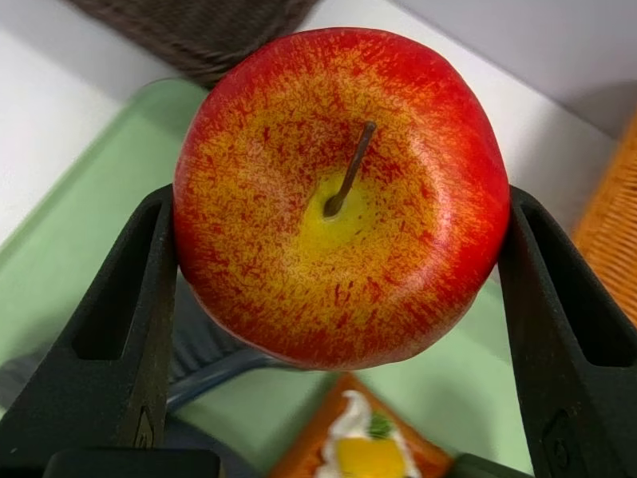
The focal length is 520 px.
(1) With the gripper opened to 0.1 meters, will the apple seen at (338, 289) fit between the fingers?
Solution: yes
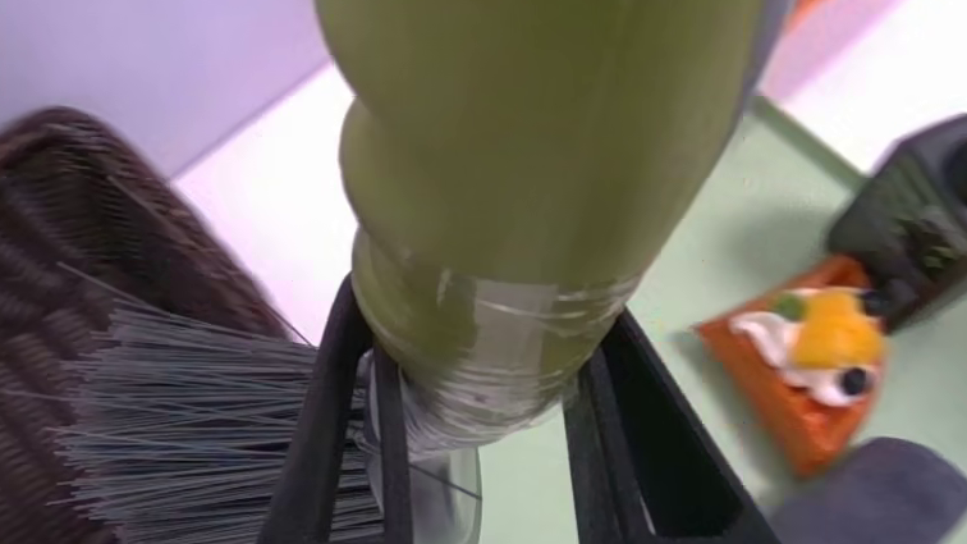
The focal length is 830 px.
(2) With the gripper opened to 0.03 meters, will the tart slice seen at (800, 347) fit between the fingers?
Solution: no
